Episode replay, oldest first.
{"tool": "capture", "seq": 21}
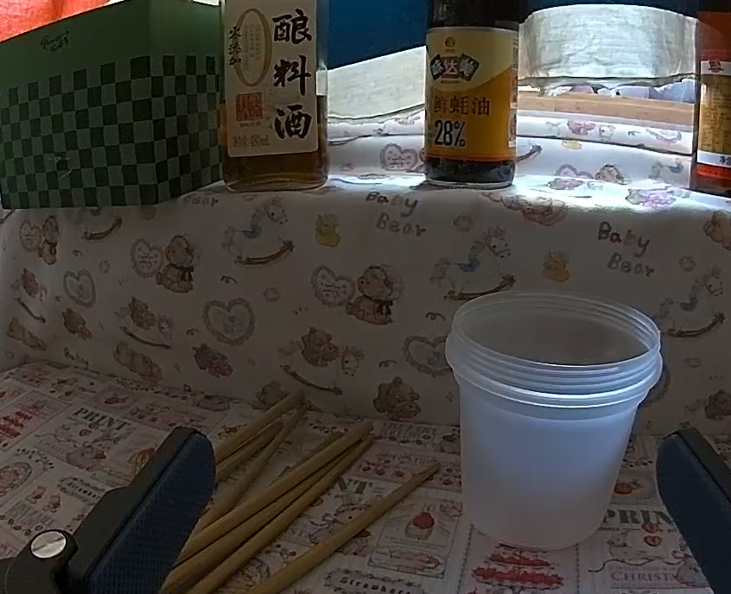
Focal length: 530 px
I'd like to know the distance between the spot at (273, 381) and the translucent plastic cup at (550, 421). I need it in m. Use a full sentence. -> The distance separating the spot at (273, 381) and the translucent plastic cup at (550, 421) is roughly 0.205 m.
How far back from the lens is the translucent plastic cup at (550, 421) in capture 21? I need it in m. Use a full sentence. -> The translucent plastic cup at (550, 421) in capture 21 is at a depth of 0.192 m.
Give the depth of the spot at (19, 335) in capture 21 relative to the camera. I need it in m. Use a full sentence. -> The z-distance from the camera to the spot at (19, 335) in capture 21 is 0.408 m.
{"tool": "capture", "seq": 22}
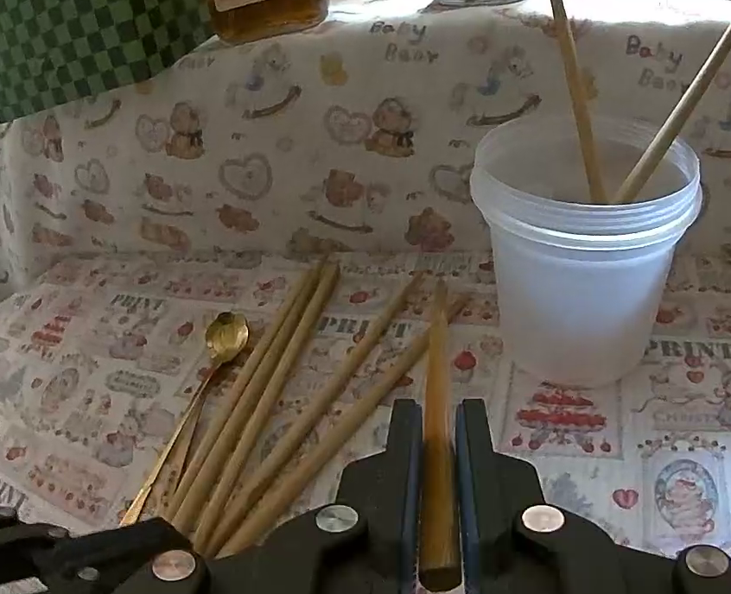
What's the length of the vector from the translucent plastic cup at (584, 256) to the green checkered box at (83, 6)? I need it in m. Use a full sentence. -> Taking depth into account, the translucent plastic cup at (584, 256) and the green checkered box at (83, 6) are 0.301 m apart.
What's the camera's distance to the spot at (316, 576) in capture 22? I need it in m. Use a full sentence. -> The z-distance from the camera to the spot at (316, 576) in capture 22 is 0.069 m.
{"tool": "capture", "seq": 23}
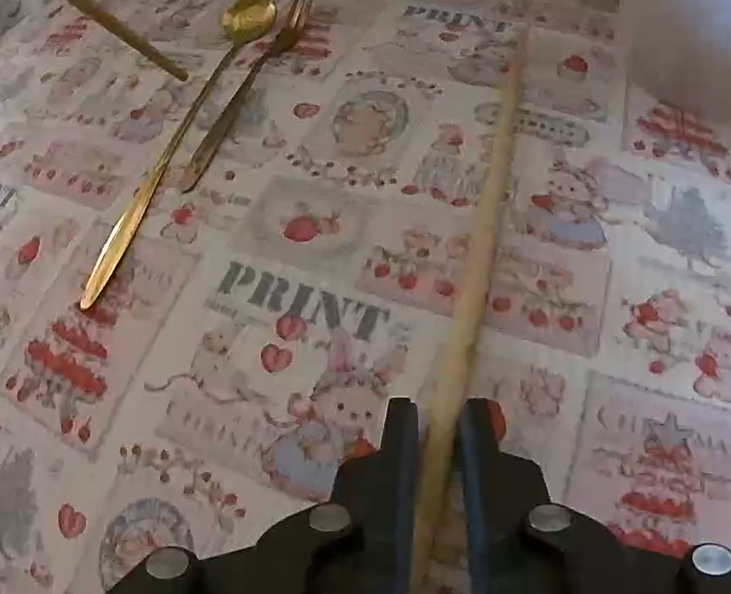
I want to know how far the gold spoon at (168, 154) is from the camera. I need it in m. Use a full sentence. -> The gold spoon at (168, 154) has a depth from the camera of 0.194 m.
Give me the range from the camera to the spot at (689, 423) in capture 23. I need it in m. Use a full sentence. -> Looking through the camera, the spot at (689, 423) in capture 23 is about 0.122 m away.
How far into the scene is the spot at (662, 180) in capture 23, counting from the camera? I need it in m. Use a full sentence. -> By my estimate, the spot at (662, 180) in capture 23 is 0.166 m from the camera.
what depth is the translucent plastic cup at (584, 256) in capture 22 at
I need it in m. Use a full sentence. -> The distance between the lens and the translucent plastic cup at (584, 256) in capture 22 is 0.178 m.
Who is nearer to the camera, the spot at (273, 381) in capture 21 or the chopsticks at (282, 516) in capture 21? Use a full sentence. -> Of the chopsticks at (282, 516) in capture 21 and the spot at (273, 381) in capture 21, the one nearer the lens is the chopsticks at (282, 516) in capture 21.
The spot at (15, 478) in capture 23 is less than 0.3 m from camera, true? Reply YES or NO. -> YES
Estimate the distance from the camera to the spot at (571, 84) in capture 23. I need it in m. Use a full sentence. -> From where the picture was taken, the spot at (571, 84) in capture 23 is about 0.196 m away.
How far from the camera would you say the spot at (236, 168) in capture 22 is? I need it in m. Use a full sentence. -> The spot at (236, 168) in capture 22 has a depth from the camera of 0.321 m.
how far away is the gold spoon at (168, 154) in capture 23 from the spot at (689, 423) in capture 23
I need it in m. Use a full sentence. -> The distance of the spot at (689, 423) in capture 23 from the gold spoon at (168, 154) in capture 23 is about 0.202 m.
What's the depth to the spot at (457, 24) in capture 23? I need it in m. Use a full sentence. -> From the lens, the spot at (457, 24) in capture 23 is about 0.225 m away.
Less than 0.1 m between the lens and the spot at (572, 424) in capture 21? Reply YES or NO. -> NO
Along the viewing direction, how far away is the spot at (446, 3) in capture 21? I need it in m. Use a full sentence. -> The distance between the camera and the spot at (446, 3) in capture 21 comes out to 0.283 m.
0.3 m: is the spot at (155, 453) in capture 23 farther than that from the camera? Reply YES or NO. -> NO
